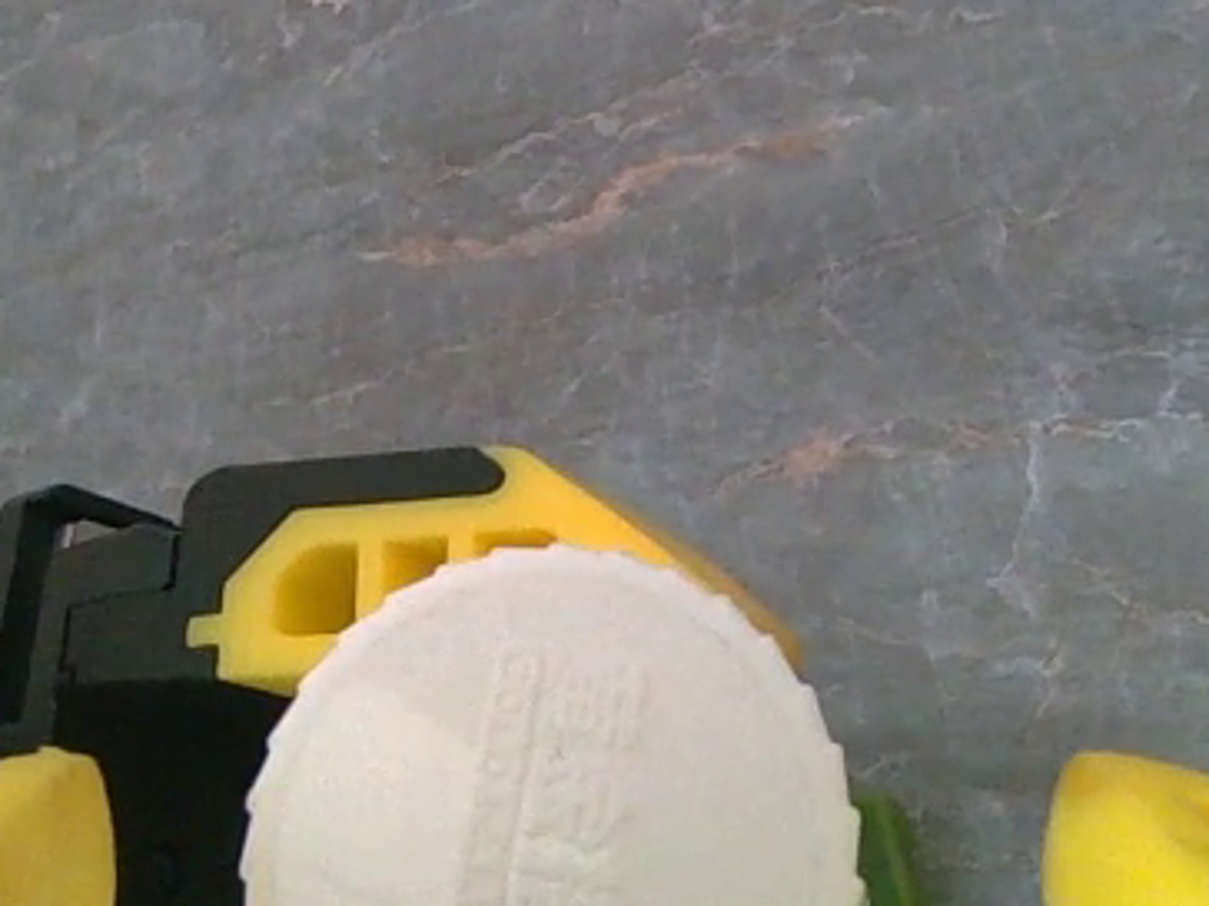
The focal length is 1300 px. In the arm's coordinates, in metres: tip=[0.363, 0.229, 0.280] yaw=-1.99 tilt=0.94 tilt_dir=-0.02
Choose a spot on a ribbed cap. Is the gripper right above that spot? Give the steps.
Ribbed cap: pixel (559, 844)
Spot straight below the gripper: (579, 815)
Offset right in the picture ≈ 0.004 m
Offset up in the picture ≈ -0.002 m
Picture right, in the arm's axes = (cos(yaw), sin(yaw)) = (cos(-1.99), sin(-1.99)) = (-0.407, -0.913)
Picture up, in the arm's axes = (-sin(yaw), cos(yaw)) = (0.913, -0.407)
Move = offset right * picture right + offset up * picture up = 0.004 * (-0.407, -0.913) + (-0.002) * (0.913, -0.407) = (-0.003, -0.003) m
Target = tip + move = (0.363, 0.229) + (-0.003, -0.003) = (0.360, 0.226) m
Distance to move = sqrt((-0.003)^2 + (-0.003)^2) = 0.004 m
Lined up (within 0.02 m)? 0.004 < 0.02, so yes
